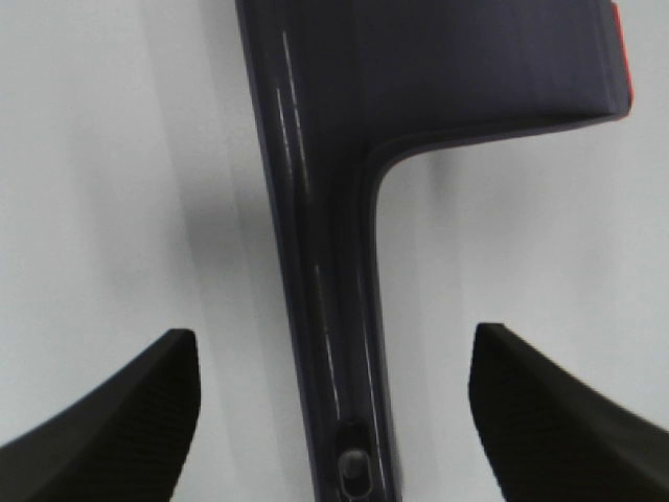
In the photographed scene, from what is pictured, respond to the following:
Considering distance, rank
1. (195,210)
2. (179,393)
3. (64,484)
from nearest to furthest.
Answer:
(64,484), (179,393), (195,210)

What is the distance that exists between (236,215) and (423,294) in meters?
0.073

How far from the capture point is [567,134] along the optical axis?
0.596ft

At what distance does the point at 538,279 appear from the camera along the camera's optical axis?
0.193 m

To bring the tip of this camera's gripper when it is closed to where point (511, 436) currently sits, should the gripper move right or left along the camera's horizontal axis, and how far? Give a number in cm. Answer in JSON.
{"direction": "right", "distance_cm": 3.4}

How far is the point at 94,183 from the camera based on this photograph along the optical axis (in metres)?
0.167

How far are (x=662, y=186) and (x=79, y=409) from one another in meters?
0.196

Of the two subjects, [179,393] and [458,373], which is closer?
[179,393]

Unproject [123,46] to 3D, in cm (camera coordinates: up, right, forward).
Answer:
(5.6, -6.4, 16.0)

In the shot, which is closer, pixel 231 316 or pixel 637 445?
pixel 637 445

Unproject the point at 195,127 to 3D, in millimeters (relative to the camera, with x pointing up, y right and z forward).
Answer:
(33, -44, 167)

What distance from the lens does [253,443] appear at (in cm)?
19.7

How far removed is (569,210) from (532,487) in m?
0.120

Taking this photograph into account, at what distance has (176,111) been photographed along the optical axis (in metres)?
0.166

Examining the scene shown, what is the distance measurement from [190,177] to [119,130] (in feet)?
0.085

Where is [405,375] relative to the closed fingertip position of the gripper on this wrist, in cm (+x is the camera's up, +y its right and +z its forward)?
(-2.4, 2.7, 7.5)

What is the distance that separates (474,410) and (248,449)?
10.9 centimetres

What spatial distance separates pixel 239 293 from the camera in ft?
0.600

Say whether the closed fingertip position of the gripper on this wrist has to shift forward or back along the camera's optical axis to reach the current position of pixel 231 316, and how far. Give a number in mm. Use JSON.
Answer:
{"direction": "forward", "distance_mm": 63}

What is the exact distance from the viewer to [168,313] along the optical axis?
0.181 metres

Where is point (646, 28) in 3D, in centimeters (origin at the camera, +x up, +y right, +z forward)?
(6.6, 10.3, 17.1)

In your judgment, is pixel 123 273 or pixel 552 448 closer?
pixel 552 448

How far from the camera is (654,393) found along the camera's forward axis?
20.8cm

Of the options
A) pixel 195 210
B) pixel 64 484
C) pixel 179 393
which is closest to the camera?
pixel 64 484

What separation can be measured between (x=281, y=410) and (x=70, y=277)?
88mm

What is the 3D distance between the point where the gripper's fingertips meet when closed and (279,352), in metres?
0.073

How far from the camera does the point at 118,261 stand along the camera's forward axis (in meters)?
0.175
